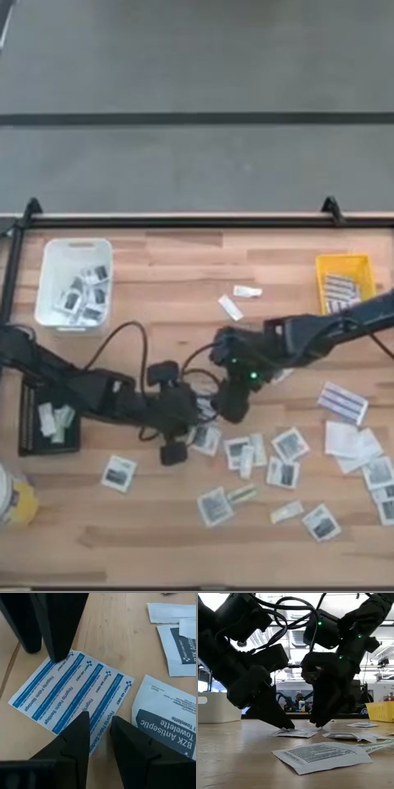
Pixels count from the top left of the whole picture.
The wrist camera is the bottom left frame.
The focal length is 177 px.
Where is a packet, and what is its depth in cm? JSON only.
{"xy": [176, 721], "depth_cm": 11.3}
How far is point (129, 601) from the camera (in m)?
0.163
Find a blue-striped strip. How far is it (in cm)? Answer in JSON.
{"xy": [72, 691], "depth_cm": 12.5}
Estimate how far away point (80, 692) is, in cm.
12.5
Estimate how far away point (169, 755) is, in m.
0.061
